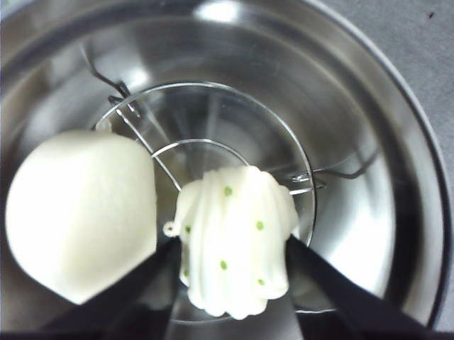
Set the gripper width for the ridged bun at (x=238, y=241): how wide is it? Tell me briefly. Answer: From the image, the width of the ridged bun at (x=238, y=241) is estimated at 4.6 cm.
how far away is the smooth bun at (x=79, y=212) from the camera in this shot
Tell me briefly. Answer: The estimated depth of the smooth bun at (x=79, y=212) from the camera is 10.7 cm.
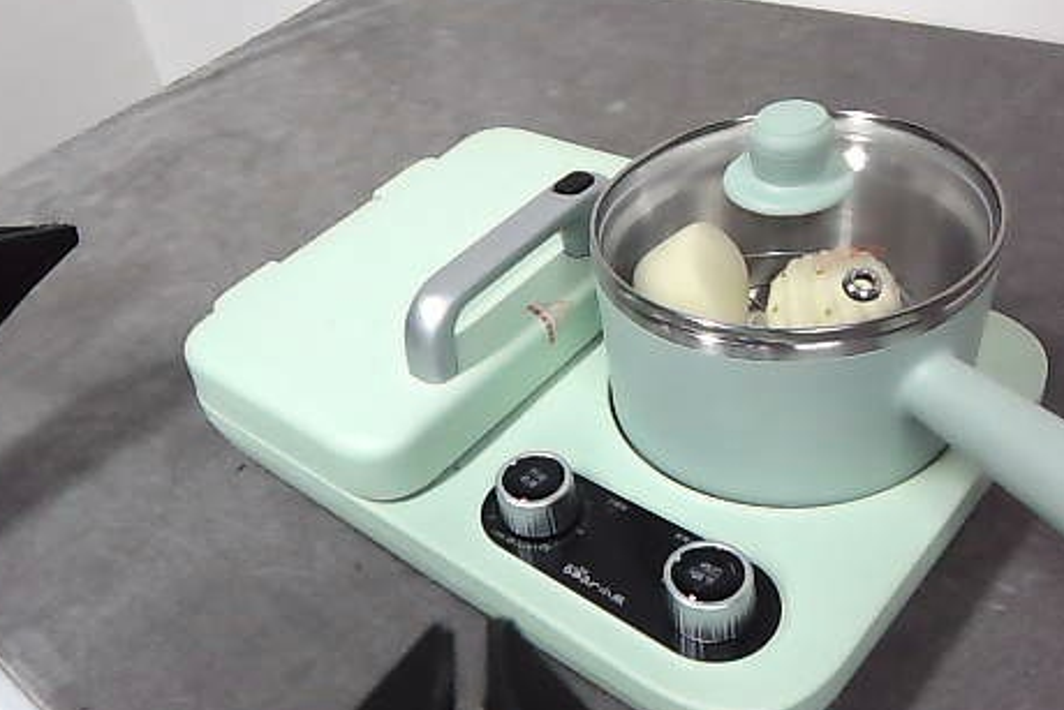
Set the gripper width for the green knob: how wide is it? Tell me briefly. Answer: From the image, the width of the green knob is estimated at 3.9 cm.
how far away is the green knob from the camera in this shot
Tell me briefly. Answer: The estimated depth of the green knob from the camera is 38.9 cm.
